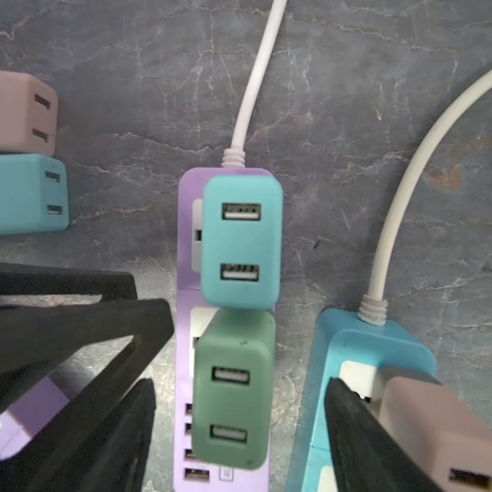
In the image from the wrist camera, what shift lines the gripper up on the teal plug @ column 241, row 243 (centimeters)?

right 0.2 cm, then up 4.6 cm

How far apart are the fingertips and the pink plug @ column 438, row 425 (centimeters)?

6.6 cm

How far across, left or right, is the blue strip @ column 322, row 362 from the jaws (centimeters)?

right 4.3 cm

How would you describe where the green plug @ column 233, row 392 is, relative to the fingers, on all three gripper axes (centimeters)?

left 0.1 cm, then up 0.5 cm, then back 0.3 cm

how far do I still have to push forward to be even with the blue strip @ column 322, row 362
In centimeters, please.

3.4 cm

How far does the TCP still need to travel forward to reach the level of the teal plug @ column 241, row 243 (centimeters)?

1.6 cm

